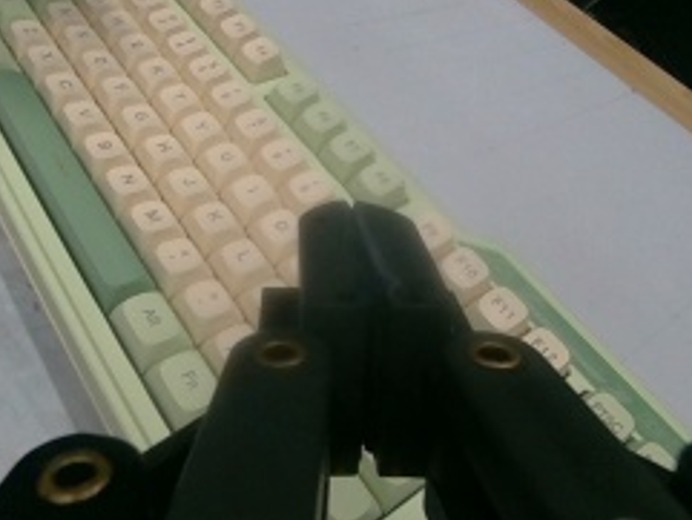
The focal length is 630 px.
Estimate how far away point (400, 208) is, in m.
0.24
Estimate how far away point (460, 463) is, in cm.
7.0
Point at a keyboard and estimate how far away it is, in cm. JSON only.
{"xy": [156, 136], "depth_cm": 23.7}
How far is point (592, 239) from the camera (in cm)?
30.5
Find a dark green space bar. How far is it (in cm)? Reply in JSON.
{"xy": [116, 277], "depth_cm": 19.6}
